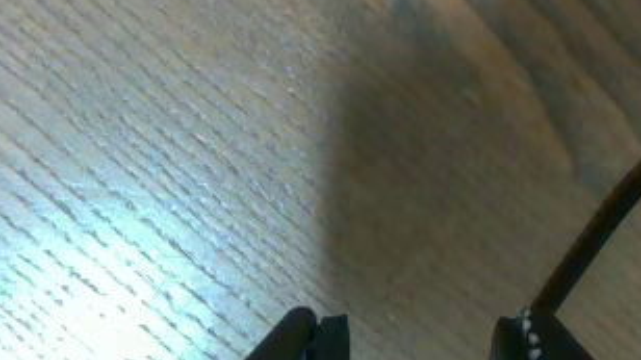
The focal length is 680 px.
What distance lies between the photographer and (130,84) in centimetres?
16.2

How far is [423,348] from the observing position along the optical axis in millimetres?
168

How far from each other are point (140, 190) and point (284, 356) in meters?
0.09

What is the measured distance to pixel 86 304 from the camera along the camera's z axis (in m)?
0.17

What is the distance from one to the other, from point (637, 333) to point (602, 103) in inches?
2.37

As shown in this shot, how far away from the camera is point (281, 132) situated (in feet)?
0.53

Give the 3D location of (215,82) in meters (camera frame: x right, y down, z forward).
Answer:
(-0.024, -0.023, 0.162)

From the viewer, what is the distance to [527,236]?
0.17 metres

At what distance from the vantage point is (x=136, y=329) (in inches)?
6.57

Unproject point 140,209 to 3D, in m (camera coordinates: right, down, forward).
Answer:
(-0.040, 0.006, 0.164)

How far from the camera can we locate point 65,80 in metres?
0.16

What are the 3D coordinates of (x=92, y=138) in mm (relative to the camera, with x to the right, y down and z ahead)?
(-51, -10, 163)

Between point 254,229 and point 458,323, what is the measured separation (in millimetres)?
55

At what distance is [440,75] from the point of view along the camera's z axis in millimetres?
162

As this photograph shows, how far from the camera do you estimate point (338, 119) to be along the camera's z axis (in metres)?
0.16

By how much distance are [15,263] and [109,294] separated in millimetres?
21

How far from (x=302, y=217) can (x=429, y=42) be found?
2.04 inches
